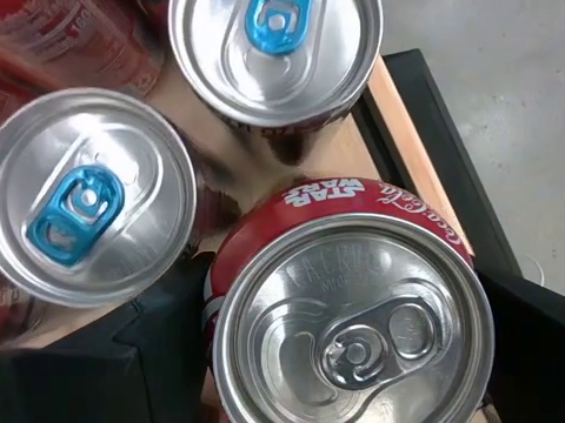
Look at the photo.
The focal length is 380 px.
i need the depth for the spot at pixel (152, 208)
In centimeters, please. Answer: 9.6 cm or so.
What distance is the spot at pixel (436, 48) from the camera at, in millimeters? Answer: The depth is 1128 mm.
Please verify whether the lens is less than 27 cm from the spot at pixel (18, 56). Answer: Yes
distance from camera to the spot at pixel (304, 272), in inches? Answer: Approximately 3.1 in.
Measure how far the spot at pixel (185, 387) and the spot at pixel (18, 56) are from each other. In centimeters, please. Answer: It comes to 13.2 cm.
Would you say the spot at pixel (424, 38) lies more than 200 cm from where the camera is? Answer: No
